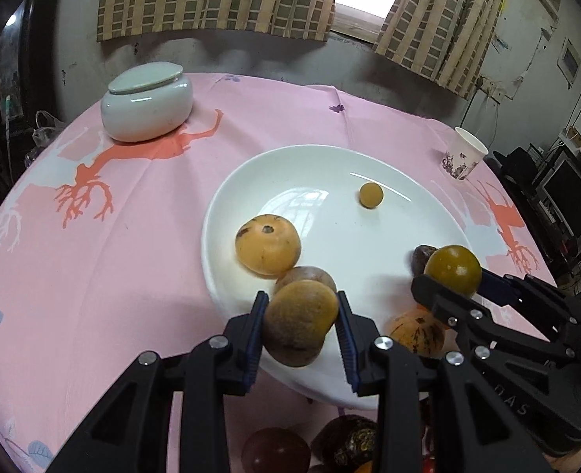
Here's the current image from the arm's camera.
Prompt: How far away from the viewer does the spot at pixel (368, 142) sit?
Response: The depth is 33.9 cm.

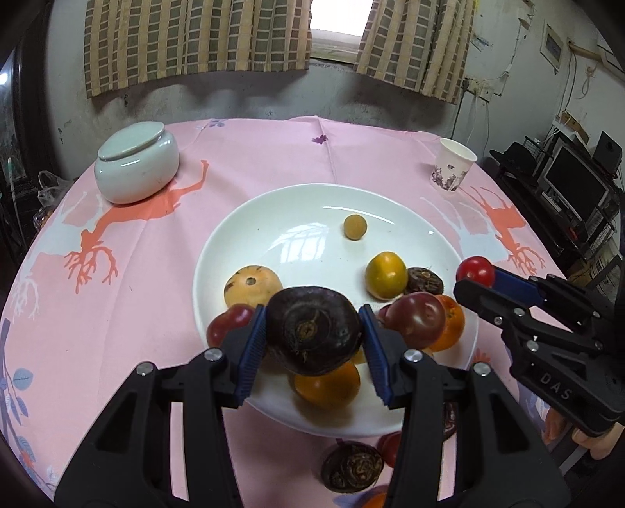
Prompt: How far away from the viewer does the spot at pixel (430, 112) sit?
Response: The depth is 88.5 cm.

